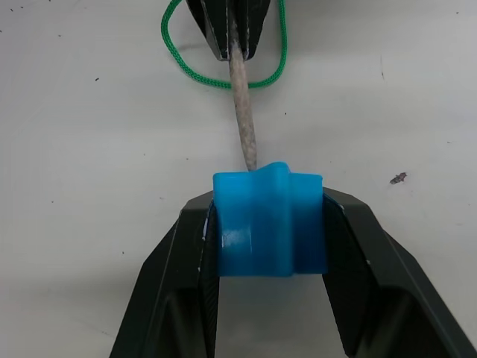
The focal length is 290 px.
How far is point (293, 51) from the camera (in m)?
0.12
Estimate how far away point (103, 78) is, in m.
0.12
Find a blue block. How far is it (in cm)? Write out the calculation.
Location: (268, 224)
Opposite edges: (266, 164), (272, 276)
Apparent size = sqrt((272 - 266)**2 + (276 - 164)**2) = 112 px
Real size ~ 2.9 cm
Distance from the camera = focal length * real size / apparent size = 290 * 2.9 / 112 = 7.5 cm
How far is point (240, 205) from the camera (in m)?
0.08
